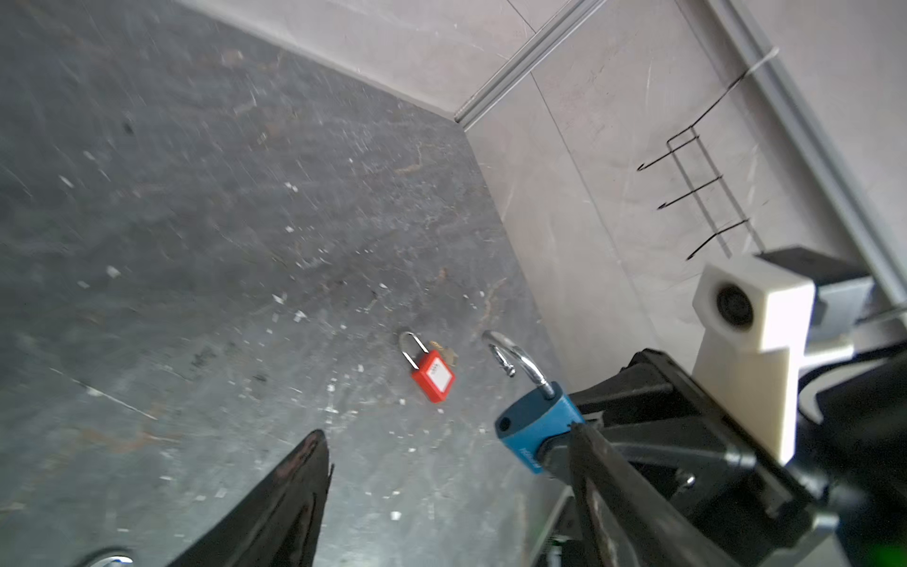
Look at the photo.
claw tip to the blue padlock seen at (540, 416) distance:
6.7 centimeters
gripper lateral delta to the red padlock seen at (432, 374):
left: 2.0 centimeters
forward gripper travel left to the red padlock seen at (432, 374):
22.5 centimeters
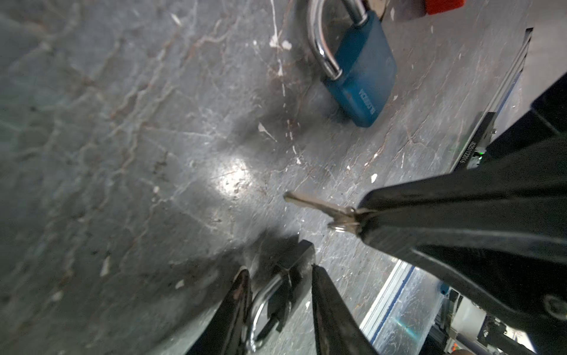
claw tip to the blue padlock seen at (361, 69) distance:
9.9 centimeters
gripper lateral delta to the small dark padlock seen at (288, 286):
right: 0.3 centimeters
